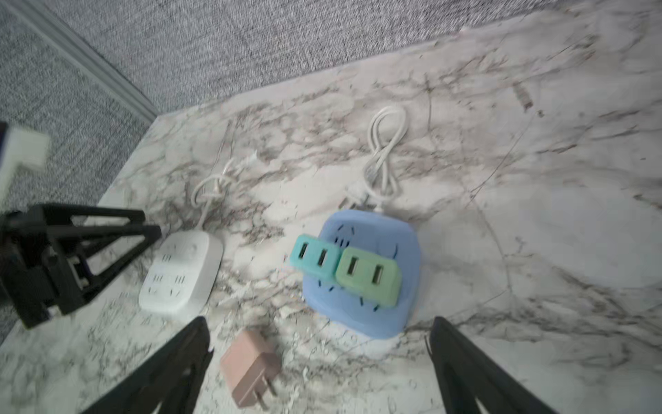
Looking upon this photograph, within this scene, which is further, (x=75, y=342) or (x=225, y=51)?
(x=225, y=51)

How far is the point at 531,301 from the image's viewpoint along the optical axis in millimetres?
177

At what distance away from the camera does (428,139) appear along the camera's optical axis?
0.925 ft

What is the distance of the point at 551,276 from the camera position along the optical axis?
0.586ft

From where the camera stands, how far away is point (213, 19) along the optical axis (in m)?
0.46

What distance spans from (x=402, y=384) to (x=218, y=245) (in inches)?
10.04

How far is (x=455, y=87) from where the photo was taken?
30.3cm

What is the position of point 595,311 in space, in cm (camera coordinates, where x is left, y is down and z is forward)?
(-19.2, 7.4, 16.1)

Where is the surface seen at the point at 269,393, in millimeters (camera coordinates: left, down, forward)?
(48, 170, 216)

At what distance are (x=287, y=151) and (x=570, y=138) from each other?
330 mm

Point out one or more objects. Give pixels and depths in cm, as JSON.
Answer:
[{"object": "green adapter", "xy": [369, 276], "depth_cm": 15.9}, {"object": "pink plug", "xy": [249, 366], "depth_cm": 20.9}, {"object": "teal adapter", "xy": [314, 256], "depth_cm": 18.2}, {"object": "blue socket block", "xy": [358, 315], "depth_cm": 19.2}]

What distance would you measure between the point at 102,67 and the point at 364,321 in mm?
833

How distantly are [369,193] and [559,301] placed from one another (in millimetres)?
177

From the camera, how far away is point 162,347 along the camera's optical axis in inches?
2.94

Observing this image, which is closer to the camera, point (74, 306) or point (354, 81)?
point (74, 306)

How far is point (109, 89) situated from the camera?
0.63 metres

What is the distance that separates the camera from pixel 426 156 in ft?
0.89

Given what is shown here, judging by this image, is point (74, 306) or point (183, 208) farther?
point (183, 208)
